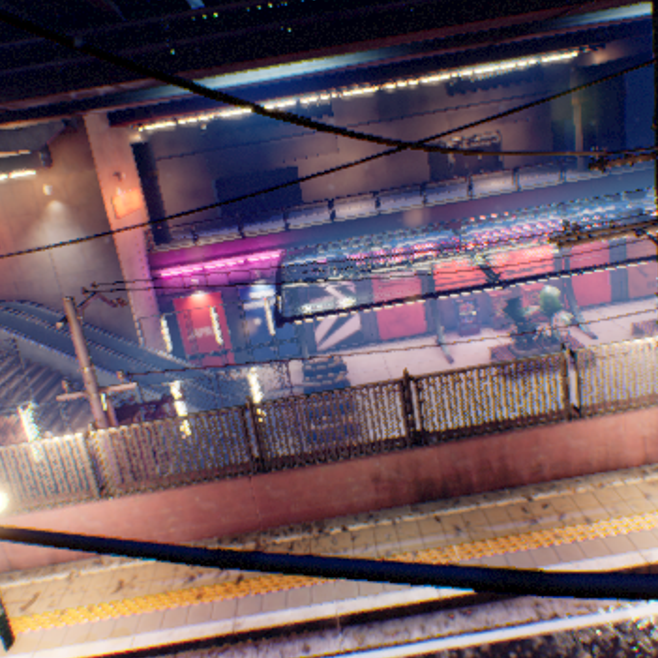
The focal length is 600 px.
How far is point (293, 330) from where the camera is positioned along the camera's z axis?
33254 millimetres

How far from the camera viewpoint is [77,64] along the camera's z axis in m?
12.6

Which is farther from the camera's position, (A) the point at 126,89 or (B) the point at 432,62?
(B) the point at 432,62

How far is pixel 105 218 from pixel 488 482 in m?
22.3

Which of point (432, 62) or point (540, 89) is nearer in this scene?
point (432, 62)

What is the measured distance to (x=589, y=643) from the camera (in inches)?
296

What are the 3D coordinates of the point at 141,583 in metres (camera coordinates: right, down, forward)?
(-2.84, 3.81, 9.40)

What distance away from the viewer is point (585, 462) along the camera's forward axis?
1000 cm

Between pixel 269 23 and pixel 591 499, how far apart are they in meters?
11.1

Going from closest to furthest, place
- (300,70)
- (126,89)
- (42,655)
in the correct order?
(42,655) < (126,89) < (300,70)

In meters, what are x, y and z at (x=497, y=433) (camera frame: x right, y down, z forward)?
(2.69, 1.63, 9.80)

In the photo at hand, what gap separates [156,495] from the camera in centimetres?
982

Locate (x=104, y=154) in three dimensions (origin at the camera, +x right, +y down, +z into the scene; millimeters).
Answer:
(-10467, -8194, 27151)

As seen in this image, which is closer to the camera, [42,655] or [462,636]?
[462,636]

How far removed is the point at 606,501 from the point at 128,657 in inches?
283

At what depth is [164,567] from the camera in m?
9.69

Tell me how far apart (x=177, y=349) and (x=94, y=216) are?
9.41m

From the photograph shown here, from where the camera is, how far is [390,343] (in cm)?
3361

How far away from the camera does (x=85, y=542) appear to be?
153 cm

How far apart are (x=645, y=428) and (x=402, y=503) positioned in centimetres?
409

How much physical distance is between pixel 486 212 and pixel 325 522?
991 inches

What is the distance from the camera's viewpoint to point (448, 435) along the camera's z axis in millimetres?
9707

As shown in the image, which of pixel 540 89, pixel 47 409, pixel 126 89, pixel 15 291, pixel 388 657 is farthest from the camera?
pixel 540 89
